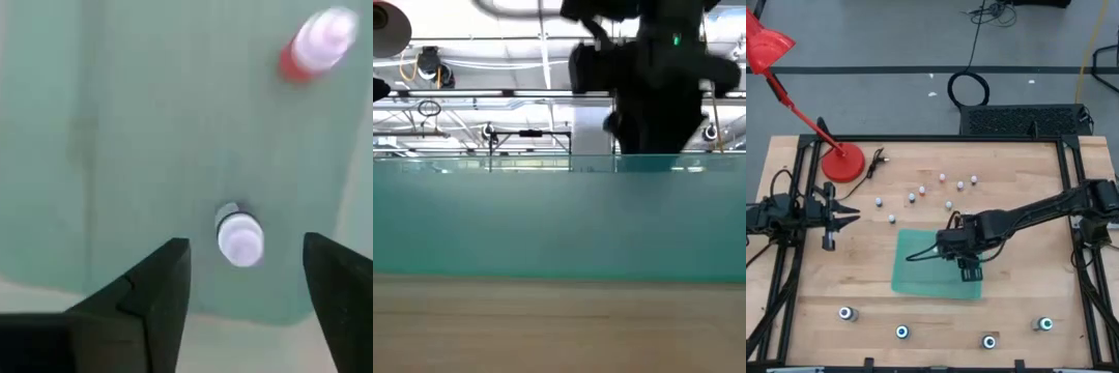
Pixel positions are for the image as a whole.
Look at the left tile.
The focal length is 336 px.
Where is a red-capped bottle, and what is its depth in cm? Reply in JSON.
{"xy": [316, 43], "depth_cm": 11.8}
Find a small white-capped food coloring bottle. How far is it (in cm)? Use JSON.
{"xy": [239, 237], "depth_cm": 12.9}
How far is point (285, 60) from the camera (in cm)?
14.8
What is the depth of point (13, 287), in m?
0.161
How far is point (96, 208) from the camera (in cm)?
15.8
